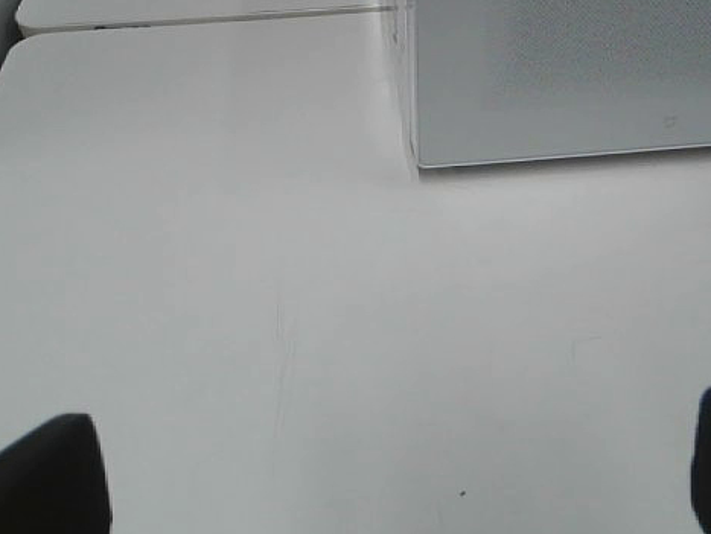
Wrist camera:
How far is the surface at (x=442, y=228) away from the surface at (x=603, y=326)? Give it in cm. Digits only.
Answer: 12.5
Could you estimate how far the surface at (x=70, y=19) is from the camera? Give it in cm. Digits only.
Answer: 71.8
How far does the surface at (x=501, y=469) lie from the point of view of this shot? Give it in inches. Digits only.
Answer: 15.1
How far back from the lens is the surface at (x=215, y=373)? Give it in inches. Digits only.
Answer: 17.3
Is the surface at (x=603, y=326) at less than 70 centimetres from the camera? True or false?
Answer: True.
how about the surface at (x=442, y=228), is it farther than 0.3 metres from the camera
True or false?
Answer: True.
